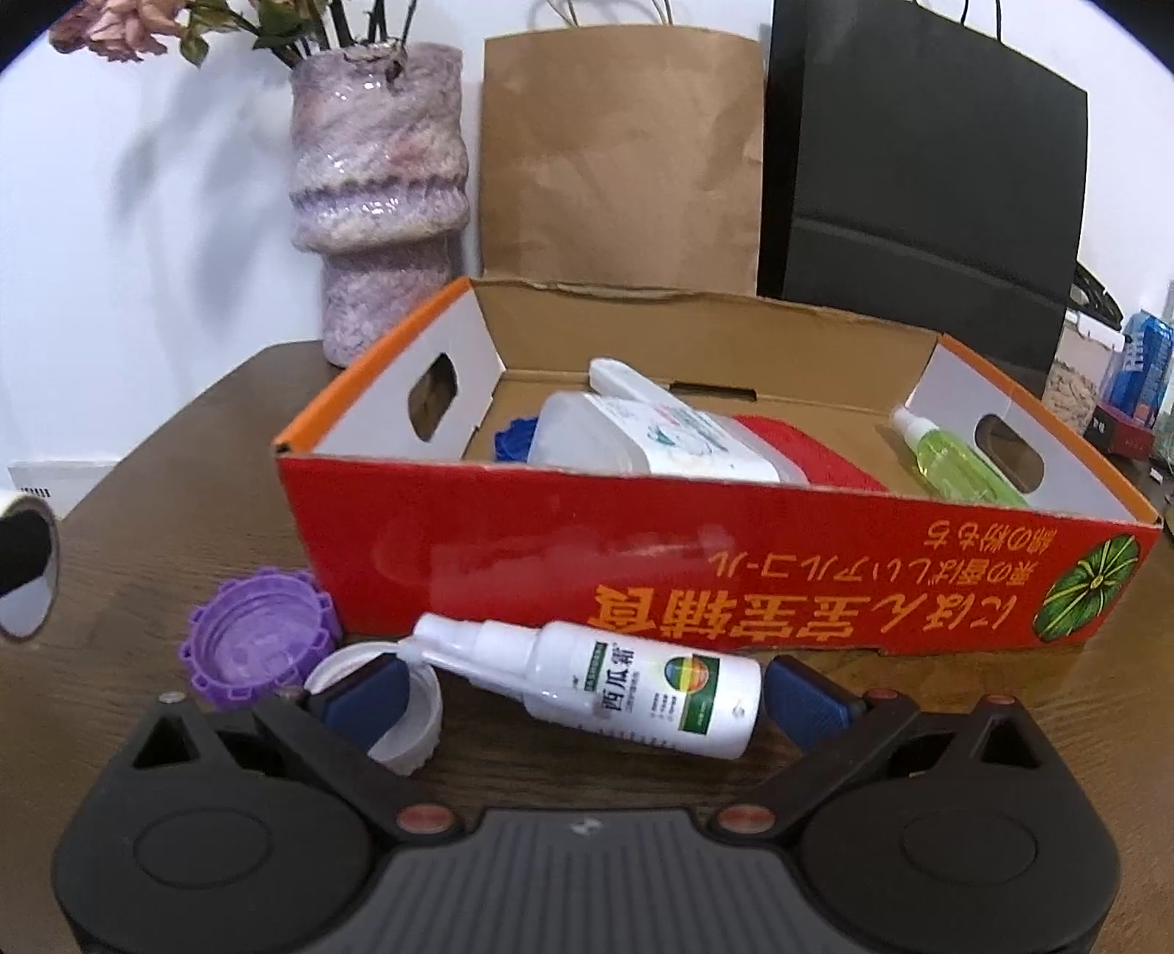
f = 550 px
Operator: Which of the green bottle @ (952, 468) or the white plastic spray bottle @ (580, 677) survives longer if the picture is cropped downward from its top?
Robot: The white plastic spray bottle.
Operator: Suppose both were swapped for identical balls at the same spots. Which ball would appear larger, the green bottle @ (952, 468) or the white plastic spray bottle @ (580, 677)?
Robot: The white plastic spray bottle.
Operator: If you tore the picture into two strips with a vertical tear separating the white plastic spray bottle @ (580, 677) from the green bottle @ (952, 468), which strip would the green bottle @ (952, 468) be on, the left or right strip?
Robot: Right.
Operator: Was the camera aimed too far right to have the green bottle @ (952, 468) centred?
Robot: No.
